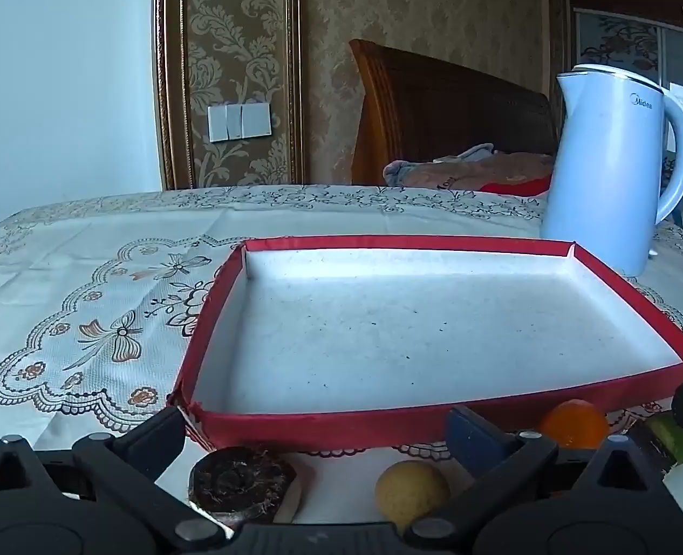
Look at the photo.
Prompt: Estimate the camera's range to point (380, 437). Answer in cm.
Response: 17.0 centimeters or so.

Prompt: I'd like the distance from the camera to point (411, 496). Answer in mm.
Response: Somewhere near 132 millimeters.

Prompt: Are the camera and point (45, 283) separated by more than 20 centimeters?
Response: yep

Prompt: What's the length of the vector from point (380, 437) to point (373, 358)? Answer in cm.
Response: I get 7.4 centimeters.

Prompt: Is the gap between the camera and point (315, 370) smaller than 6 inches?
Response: nope

